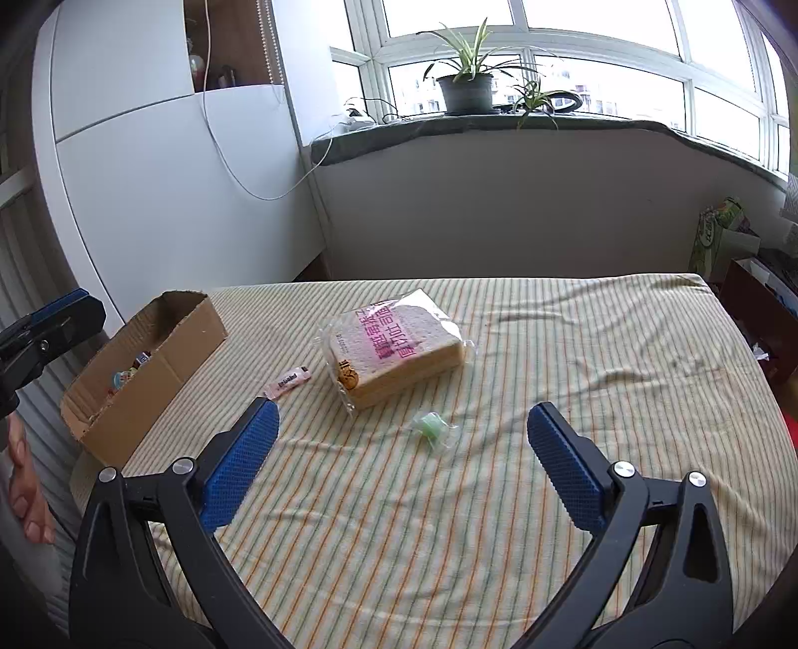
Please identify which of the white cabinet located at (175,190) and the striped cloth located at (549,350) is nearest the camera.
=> the striped cloth
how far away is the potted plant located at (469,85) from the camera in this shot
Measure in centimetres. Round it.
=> 58 centimetres
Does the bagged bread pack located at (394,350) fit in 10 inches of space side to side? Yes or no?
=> yes
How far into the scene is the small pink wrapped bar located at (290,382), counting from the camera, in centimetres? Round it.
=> 27 centimetres
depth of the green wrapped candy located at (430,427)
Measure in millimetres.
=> 205 millimetres
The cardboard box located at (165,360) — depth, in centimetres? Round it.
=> 27 centimetres
